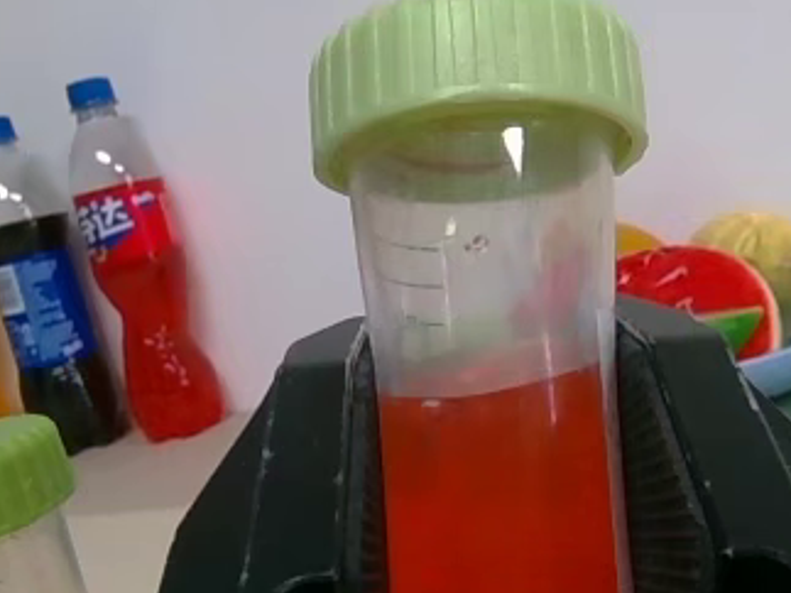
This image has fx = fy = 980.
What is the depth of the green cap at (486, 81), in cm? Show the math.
Physical size ~ 2.8 cm
Endpoints: (311, 94), (639, 71)
Size in the image = sqrt((639 - 311)**2 + (94 - 71)**2) = 329 px
Depth = focal length * physical size / size in the image = 980 * 2.8 / 329 = 8.3 cm
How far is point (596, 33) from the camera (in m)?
0.081
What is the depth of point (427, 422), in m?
0.087
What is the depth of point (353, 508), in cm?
7.2
